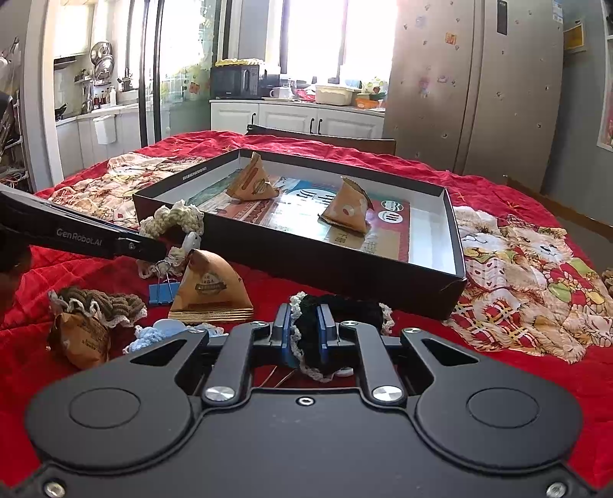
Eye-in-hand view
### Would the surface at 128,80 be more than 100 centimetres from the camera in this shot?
Yes.

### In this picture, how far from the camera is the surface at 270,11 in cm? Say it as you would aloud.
One hundred eighty centimetres.

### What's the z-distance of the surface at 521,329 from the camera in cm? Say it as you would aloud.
Eighteen centimetres.

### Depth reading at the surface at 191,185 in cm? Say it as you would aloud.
Thirty-five centimetres.

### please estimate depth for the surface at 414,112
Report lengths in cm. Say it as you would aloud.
One hundred twenty-one centimetres.

